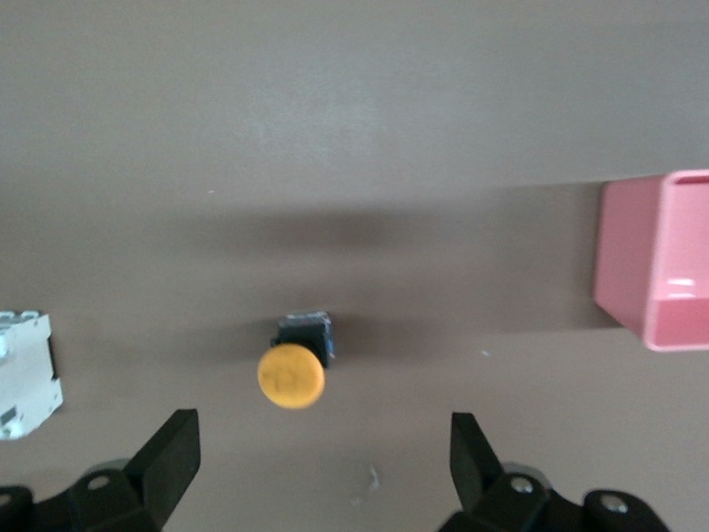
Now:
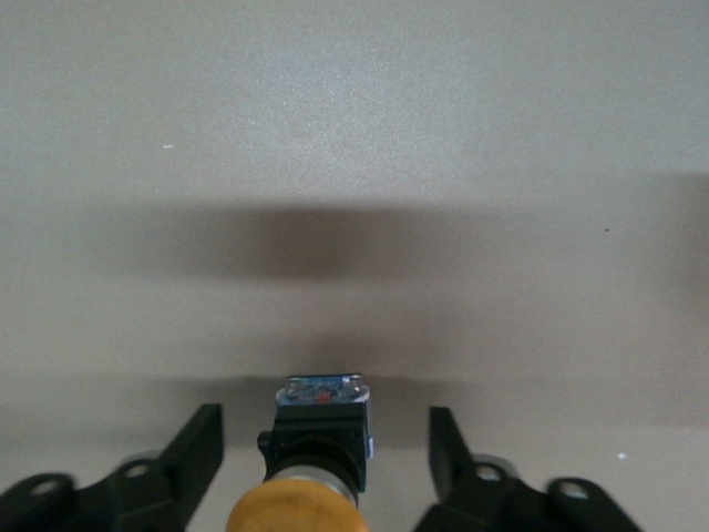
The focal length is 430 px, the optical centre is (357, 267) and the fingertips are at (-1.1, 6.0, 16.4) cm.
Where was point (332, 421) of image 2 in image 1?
[308, 330]
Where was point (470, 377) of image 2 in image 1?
[390, 311]
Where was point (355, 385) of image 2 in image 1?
[322, 316]
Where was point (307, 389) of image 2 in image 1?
[296, 320]
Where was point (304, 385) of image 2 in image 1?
[294, 318]
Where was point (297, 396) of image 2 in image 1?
[290, 323]
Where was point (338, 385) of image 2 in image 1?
[313, 317]
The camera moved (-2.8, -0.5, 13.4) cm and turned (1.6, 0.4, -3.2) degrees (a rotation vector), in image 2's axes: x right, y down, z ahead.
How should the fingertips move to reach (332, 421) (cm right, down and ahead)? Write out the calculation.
In image 1: (308, 330)
Lens distortion: small
With the camera's turn undone = (308, 330) rotated by (-1.6, -0.4, 3.2) degrees = (301, 339)
Disparity in y = 339 - 421 = -82 px
Pixels from centre = 339 - 267 = 72 px
Depth = (focal length × move down - pixels from centre × move ahead) / disparity = (430 × (-0.5) - 72 × 13.4) / (-82) = (-215 - 964.8) / (-82) = -1179.8 / (-82) = 14.4 cm
Right of the camera = (x - centre x) × depth / focal length = (332 - 357) × 14.4 / 430 = -0.8 cm
Down from the camera = (y - centre y) × depth / focal length = (421 - 267) × 14.4 / 430 = 5.2 cm
From the fingertips = (right, down, depth) - fingertips = (-0.8, 5.2, 14.4) - (-1.1, 6.0, 16.4) = (0.3, -0.8, -2.0) cm
Between the fingers? maybe
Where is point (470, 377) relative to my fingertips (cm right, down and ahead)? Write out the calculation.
In image 1: (390, 311)
Lens distortion: small
With the camera's turn undone = (390, 311) rotated by (-1.6, -0.4, 3.2) degrees = (384, 325)
Disparity in x = 384 - 470 = -86 px
Pixels from centre = 384 - 357 = 27 px
Depth = (focal length × move right - pixels from centre × move ahead) / disparity = (430 × (-2.8) - 27 × 13.4) / (-86) = (-1204 - 361.8) / (-86) = -1565.8 / (-86) = 18.2 cm
Right of the camera = (x - centre x) × depth / focal length = (470 - 357) × 18.2 / 430 = 4.8 cm
Down from the camera = (y - centre y) × depth / focal length = (377 - 267) × 18.2 / 430 = 4.7 cm
From the fingertips = (right, down, depth) - fingertips = (4.8, 4.7, 18.2) - (-1.1, 6.0, 16.4) = (5.9, -1.3, 1.8) cm
Between the fingers? no
